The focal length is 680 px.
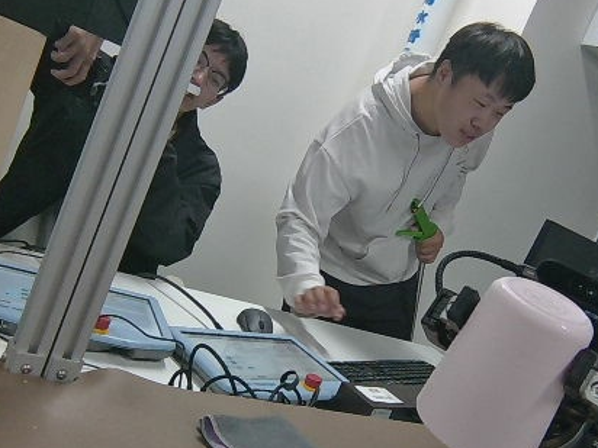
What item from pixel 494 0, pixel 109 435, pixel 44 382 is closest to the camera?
pixel 109 435

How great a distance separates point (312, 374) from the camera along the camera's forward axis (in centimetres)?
112.9

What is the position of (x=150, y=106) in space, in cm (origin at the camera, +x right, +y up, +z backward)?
(-13.5, 10.7, -63.3)

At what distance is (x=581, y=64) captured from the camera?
2.610 m

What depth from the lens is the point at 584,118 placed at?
271.5 centimetres

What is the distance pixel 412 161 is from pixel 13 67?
890mm

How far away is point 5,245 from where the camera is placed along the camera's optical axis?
1.307 meters

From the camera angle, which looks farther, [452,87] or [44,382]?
[452,87]

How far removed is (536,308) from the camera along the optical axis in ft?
1.339

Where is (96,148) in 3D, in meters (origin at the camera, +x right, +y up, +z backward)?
(-0.182, 0.068, -0.627)

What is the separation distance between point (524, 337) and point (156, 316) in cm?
85.1

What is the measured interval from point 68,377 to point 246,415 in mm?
198

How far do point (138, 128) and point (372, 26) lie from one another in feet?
7.339

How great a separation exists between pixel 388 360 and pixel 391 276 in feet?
1.155

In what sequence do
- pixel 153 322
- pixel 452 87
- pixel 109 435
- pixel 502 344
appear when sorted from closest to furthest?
1. pixel 502 344
2. pixel 109 435
3. pixel 153 322
4. pixel 452 87

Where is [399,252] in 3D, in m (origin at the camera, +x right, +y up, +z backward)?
(0.271, -0.078, -1.797)

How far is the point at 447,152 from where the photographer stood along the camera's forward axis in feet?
5.414

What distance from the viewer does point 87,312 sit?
66.3cm

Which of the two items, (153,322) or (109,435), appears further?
(153,322)

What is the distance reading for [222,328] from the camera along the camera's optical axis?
1337 millimetres

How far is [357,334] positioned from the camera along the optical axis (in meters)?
1.697

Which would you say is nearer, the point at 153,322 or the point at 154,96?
the point at 154,96

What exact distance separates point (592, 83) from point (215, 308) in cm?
197.0
